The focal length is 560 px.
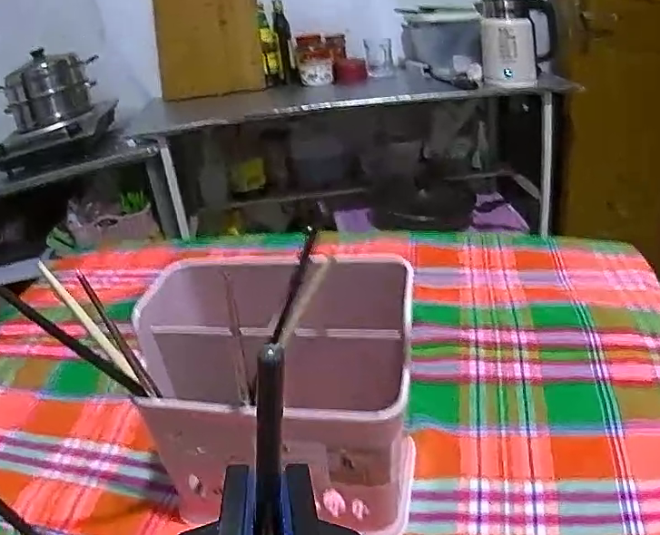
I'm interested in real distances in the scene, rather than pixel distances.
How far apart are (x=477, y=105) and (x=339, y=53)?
455 mm

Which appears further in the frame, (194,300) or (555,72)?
(555,72)

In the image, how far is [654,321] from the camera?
451 millimetres

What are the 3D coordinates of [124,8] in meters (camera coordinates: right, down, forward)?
(-0.612, -0.841, 1.550)

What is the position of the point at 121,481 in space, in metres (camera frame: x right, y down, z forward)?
(-0.146, 0.150, 0.355)

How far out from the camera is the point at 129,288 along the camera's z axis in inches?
24.53

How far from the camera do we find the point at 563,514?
0.30 metres

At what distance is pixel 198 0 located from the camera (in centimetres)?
153.7

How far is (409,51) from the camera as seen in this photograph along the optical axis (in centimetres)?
167.1

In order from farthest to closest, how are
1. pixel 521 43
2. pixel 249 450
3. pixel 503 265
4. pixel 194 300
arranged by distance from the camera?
pixel 521 43, pixel 503 265, pixel 194 300, pixel 249 450

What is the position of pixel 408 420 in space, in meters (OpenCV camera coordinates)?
(0.058, 0.109, 0.391)

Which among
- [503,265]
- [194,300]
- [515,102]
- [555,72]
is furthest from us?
[515,102]

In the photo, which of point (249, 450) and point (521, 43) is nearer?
point (249, 450)

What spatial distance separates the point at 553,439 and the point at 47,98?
1.45 meters

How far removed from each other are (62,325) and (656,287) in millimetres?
638

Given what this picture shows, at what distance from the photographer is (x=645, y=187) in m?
1.63

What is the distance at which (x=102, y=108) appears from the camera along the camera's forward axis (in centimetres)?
143.7

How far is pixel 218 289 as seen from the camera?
34.3 cm

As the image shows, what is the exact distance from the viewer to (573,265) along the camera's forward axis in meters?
0.58

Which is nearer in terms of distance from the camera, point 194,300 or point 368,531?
point 368,531

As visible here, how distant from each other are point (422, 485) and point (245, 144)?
4.812 feet

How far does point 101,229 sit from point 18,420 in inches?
40.61

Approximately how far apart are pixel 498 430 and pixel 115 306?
0.41m
